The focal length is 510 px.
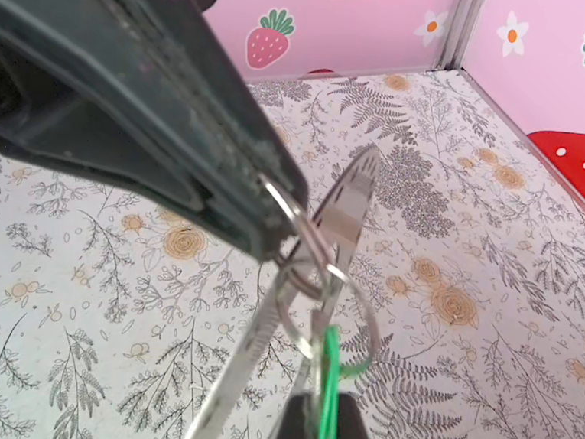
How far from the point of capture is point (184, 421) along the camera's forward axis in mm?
412

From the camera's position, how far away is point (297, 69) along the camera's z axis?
78.5 centimetres

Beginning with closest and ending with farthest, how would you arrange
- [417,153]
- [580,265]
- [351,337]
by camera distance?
1. [351,337]
2. [580,265]
3. [417,153]

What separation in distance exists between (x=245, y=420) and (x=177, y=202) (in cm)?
35.0

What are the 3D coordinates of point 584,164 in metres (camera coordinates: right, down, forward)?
(0.385, -0.070, 0.649)

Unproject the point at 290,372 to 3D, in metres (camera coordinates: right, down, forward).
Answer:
(0.000, 0.112, 0.443)

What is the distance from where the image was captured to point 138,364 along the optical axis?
434 millimetres

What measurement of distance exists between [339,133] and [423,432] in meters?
0.348

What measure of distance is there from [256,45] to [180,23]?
0.695 meters

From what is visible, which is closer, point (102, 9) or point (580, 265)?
point (102, 9)

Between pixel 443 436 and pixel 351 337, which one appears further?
pixel 351 337

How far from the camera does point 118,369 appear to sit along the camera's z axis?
0.430 meters

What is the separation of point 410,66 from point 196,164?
0.837 metres

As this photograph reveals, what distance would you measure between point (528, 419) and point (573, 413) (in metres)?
0.044

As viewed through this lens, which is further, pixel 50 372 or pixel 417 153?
pixel 417 153

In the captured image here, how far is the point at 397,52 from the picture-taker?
2.689 feet

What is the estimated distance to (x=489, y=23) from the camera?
759 mm

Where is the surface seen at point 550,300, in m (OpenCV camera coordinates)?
(0.261, 0.072, 0.520)

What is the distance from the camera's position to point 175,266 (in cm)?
49.6

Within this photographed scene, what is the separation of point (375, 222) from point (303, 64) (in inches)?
12.82

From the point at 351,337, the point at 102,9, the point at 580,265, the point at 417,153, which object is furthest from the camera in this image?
the point at 417,153

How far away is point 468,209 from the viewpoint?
591mm

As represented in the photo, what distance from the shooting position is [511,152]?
67.4 centimetres
